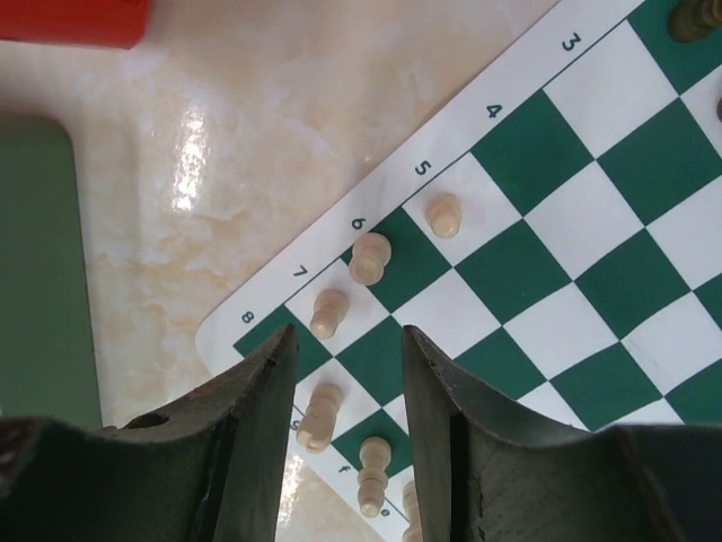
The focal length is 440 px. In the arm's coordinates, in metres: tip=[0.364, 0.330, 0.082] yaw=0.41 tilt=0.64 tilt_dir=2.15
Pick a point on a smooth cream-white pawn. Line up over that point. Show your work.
Smooth cream-white pawn: at (314, 434)
Spot straight below the gripper: (368, 285)
Offset right in the picture ≈ -0.021 m
Offset up in the picture ≈ -0.061 m
Picture right, in the arm's axes = (cos(yaw), sin(yaw)) = (cos(0.41), sin(0.41)) = (0.917, 0.399)
Picture up, in the arm's axes = (-sin(yaw), cos(yaw)) = (-0.399, 0.917)
Move = offset right * picture right + offset up * picture up = -0.021 * (0.917, 0.399) + (-0.061) * (-0.399, 0.917) = (0.005, -0.064) m
Goal = tip + move = (0.364, 0.330) + (0.005, -0.064) = (0.369, 0.266) m
Length of the move = sqrt(0.005^2 + (-0.064)^2) = 0.064 m
Lined up before moving (within 0.02 m)? 0.064 >= 0.02, so no
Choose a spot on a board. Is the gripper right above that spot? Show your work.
Board: at (572, 293)
Spot straight below the gripper: (368, 285)
Offset right in the picture ≈ 0.093 m
Offset up in the picture ≈ 0.000 m
Picture right, in the arm's axes = (cos(yaw), sin(yaw)) = (cos(0.41), sin(0.41)) = (0.917, 0.399)
Picture up, in the arm's axes = (-sin(yaw), cos(yaw)) = (-0.399, 0.917)
Move = offset right * picture right + offset up * picture up = 0.093 * (0.917, 0.399) + 0.000 * (-0.399, 0.917) = (0.085, 0.037) m
Goal = tip + move = (0.364, 0.330) + (0.085, 0.037) = (0.449, 0.367) m
Length of the move = sqrt(0.085^2 + 0.037^2) = 0.093 m
Lined up (within 0.02 m)? 0.093 >= 0.02, so no
